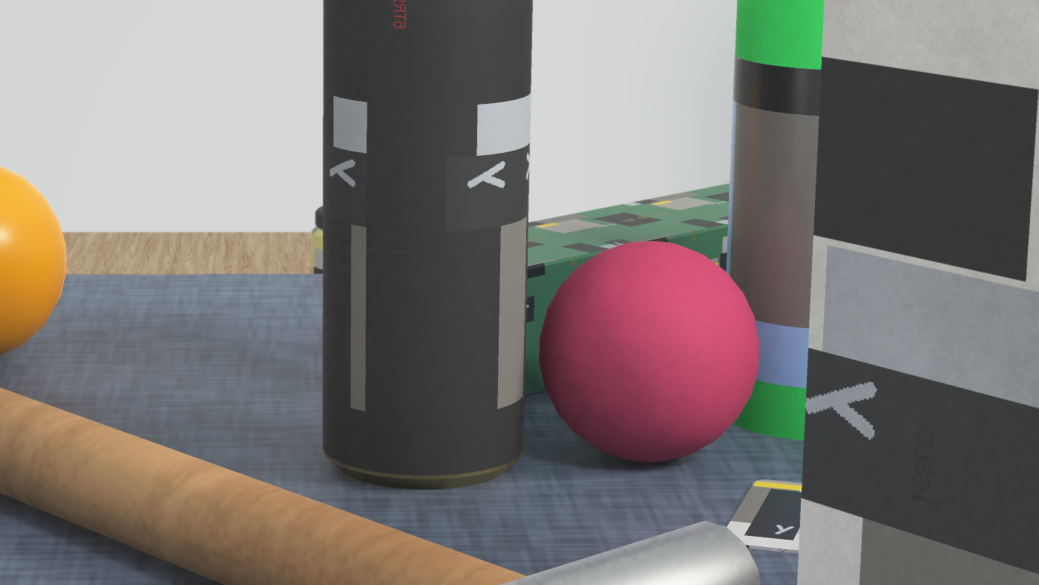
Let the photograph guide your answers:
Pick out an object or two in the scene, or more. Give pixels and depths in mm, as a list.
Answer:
- ball (649,351): 646 mm

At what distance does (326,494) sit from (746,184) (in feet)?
0.48

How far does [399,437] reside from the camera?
644 mm

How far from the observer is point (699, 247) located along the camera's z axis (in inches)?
30.95

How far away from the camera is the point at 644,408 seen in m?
0.65

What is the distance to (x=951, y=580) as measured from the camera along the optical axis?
40.6cm

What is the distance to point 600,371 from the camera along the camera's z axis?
650 mm

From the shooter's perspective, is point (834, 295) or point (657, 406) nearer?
point (834, 295)

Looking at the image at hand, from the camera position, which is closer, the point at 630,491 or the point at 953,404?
the point at 953,404

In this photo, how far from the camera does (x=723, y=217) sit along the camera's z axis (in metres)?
0.81

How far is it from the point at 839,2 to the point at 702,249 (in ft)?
1.25

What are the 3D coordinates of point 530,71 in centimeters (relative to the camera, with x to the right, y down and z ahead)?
(0.3, -5.6, 64.5)

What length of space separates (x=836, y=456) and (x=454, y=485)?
0.24 metres

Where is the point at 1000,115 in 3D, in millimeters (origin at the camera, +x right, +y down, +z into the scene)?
(73, -27, 386)

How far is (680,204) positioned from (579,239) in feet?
0.22

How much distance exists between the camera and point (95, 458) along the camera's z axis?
59.6cm

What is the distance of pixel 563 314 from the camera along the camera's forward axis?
660mm

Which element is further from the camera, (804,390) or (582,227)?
(582,227)
